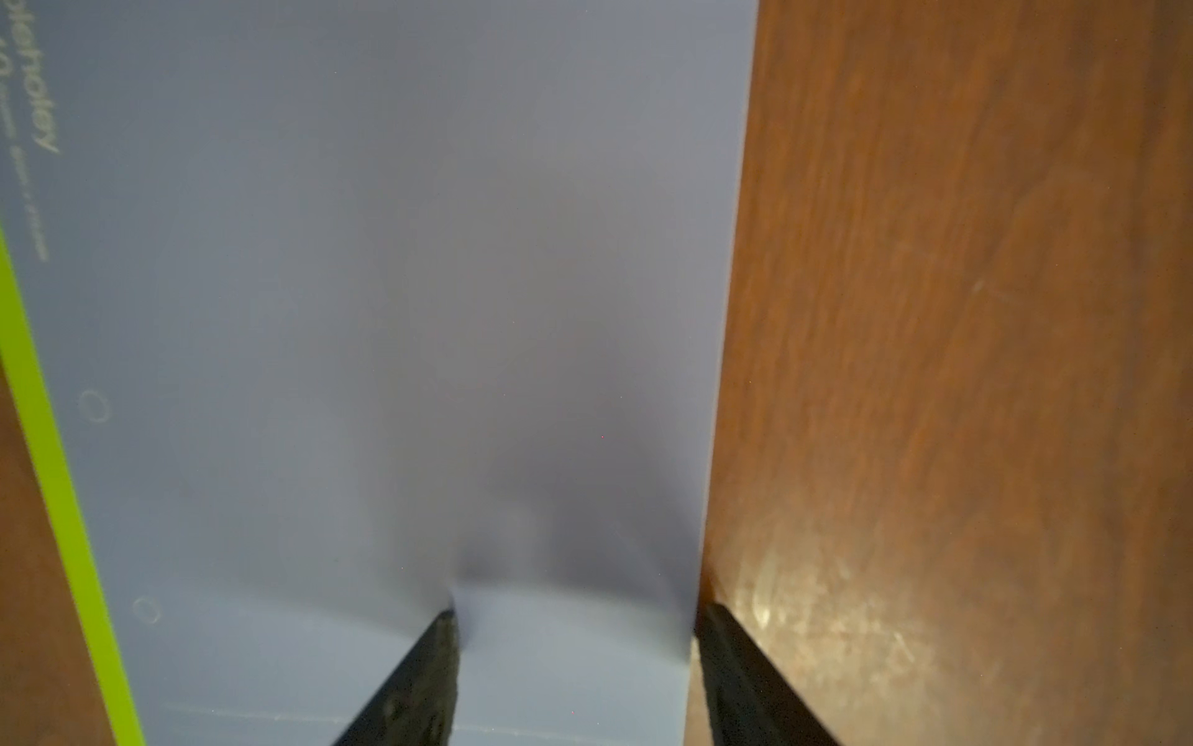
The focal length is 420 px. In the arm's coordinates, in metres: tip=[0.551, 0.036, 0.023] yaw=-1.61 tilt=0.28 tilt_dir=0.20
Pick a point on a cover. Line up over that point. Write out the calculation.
Cover: pixel (388, 291)
Spot straight below the gripper: (590, 603)
Gap right in the picture ≈ -0.041 m
Gap up in the picture ≈ 0.068 m
Picture right, in the arm's axes = (cos(yaw), sin(yaw)) = (cos(-1.61), sin(-1.61)) = (-0.039, -0.999)
Picture up, in the arm's axes = (-sin(yaw), cos(yaw)) = (0.999, -0.039)
Move = gap right × picture right + gap up × picture up = -0.041 × (-0.039, -0.999) + 0.068 × (0.999, -0.039) = (0.070, 0.038) m
New position = tip + move = (0.551, 0.036) + (0.070, 0.038) = (0.621, 0.074) m
Distance to move = √(0.070² + 0.038²) = 0.080 m
Lined up to begin with (within 0.02 m)? 0.080 ≥ 0.02, so no
